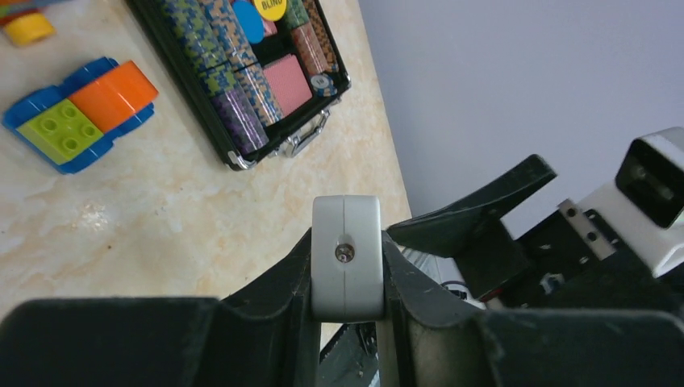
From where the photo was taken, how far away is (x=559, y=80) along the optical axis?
67.0 cm

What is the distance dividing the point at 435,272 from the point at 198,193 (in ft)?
2.289

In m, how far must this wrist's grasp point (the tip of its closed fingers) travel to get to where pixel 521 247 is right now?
0.157

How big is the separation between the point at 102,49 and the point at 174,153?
105 millimetres

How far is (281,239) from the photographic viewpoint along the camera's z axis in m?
0.455

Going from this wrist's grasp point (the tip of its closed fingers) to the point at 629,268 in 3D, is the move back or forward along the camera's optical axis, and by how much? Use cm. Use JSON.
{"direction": "forward", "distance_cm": 3.9}

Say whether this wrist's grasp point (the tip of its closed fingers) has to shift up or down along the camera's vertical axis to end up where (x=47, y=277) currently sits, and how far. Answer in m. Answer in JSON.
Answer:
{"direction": "down", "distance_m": 0.041}

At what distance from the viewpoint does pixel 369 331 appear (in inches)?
23.14

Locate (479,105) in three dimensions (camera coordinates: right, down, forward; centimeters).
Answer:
(28.7, -19.2, 75.5)

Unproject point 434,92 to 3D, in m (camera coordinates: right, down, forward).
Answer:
(0.198, -0.231, 0.794)

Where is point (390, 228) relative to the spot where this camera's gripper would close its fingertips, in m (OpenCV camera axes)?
(0.029, 0.004, 0.084)

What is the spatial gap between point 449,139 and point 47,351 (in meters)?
0.833

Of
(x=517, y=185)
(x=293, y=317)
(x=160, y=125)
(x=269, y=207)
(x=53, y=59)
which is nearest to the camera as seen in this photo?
(x=293, y=317)

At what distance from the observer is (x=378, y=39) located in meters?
0.819

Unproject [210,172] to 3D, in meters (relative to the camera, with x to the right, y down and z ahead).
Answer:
(-0.149, -0.023, 0.376)

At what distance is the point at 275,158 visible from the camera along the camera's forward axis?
46.6 cm

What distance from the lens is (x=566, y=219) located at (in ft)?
0.749

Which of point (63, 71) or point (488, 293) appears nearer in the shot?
point (488, 293)

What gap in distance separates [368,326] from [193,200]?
0.378 m

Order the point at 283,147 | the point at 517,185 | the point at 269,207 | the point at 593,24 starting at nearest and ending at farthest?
the point at 517,185, the point at 269,207, the point at 283,147, the point at 593,24

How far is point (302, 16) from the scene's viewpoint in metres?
0.482

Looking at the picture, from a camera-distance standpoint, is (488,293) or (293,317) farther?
(488,293)

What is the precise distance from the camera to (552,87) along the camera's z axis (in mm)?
679

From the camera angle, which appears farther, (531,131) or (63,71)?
(531,131)

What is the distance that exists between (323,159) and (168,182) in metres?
0.265

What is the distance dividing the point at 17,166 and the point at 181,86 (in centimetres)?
15.4

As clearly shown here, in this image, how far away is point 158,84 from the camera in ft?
1.110
